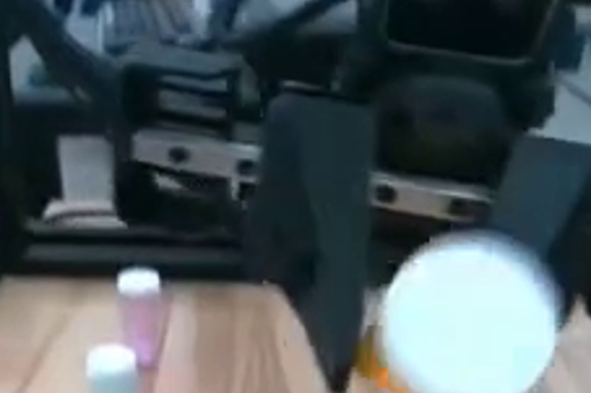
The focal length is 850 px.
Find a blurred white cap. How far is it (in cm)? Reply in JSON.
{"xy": [469, 321], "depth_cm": 12.9}
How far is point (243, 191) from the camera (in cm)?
25.0
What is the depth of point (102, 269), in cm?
68.8
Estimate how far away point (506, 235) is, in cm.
20.6
